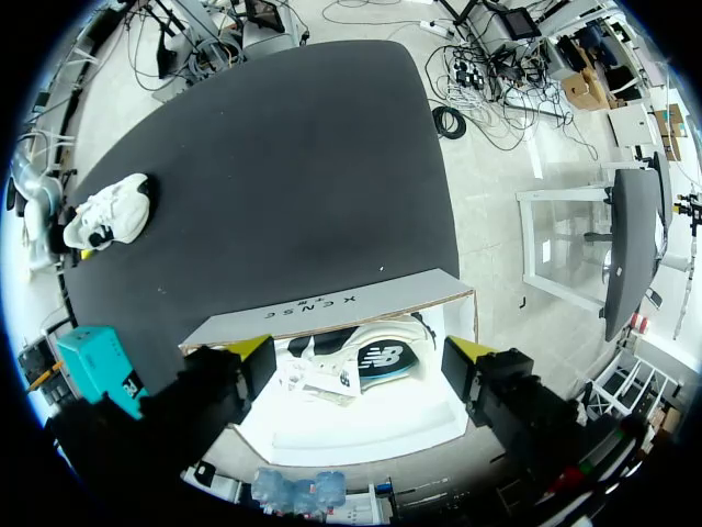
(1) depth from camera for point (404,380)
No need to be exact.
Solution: 25 centimeters
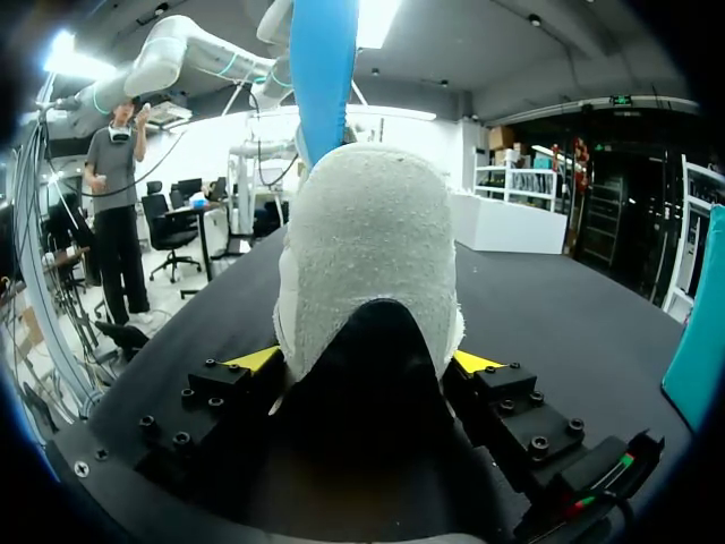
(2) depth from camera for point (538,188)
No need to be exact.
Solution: 267 centimeters
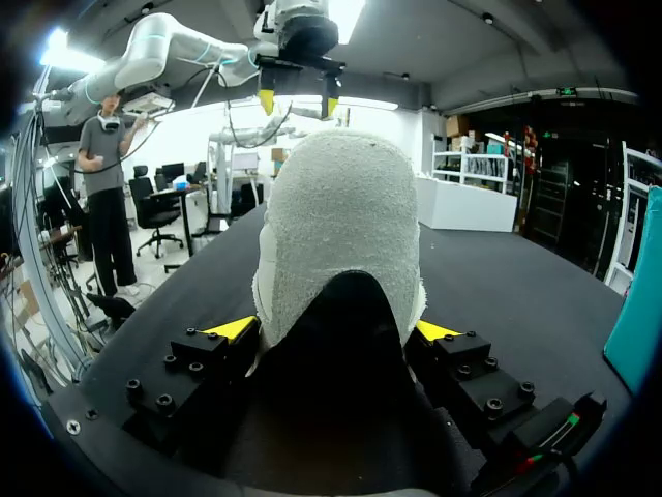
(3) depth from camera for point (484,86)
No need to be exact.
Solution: 240 centimeters
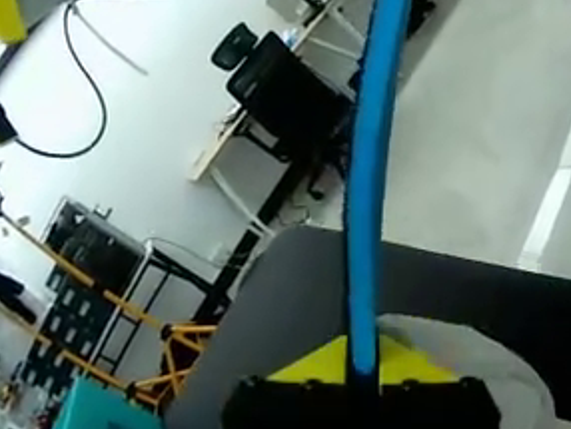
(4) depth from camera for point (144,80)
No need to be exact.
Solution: 288 centimeters
